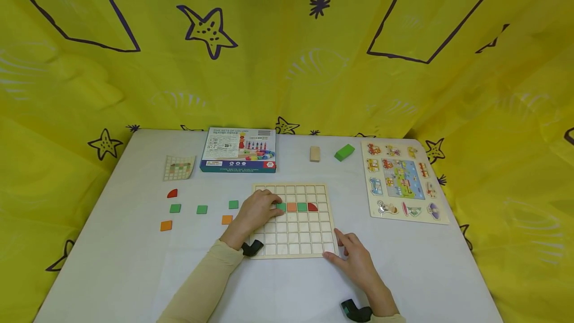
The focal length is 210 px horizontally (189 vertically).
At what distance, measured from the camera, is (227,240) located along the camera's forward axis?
44.8 cm

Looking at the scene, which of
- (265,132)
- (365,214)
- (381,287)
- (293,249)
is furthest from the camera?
(265,132)

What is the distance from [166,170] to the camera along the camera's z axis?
2.068 ft

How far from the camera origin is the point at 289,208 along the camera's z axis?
0.588m

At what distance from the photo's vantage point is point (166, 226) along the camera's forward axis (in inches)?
21.34

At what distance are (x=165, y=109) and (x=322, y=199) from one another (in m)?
0.538

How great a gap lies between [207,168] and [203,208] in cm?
12.8

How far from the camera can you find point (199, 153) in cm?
66.8

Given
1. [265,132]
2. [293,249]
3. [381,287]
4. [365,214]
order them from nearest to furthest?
1. [381,287]
2. [293,249]
3. [365,214]
4. [265,132]

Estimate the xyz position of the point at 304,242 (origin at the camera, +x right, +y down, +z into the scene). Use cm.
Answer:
(5.3, 22.8, 54.0)

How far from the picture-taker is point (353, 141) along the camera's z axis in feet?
2.389

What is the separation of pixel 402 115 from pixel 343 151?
0.673 ft

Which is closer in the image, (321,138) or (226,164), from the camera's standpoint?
(226,164)

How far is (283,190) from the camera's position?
2.021ft

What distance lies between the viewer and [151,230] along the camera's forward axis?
1.750 feet

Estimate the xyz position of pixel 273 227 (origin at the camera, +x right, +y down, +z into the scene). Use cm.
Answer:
(-2.6, 19.2, 55.5)

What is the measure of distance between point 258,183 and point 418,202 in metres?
0.471

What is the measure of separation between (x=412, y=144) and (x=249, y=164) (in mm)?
569

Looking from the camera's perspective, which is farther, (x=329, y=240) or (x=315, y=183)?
(x=315, y=183)

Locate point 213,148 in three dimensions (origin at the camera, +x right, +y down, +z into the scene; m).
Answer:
(-0.214, -0.045, 0.647)

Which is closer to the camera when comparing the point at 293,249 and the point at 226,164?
the point at 293,249

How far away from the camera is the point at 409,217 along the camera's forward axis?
587 millimetres

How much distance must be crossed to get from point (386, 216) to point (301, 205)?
0.234 m
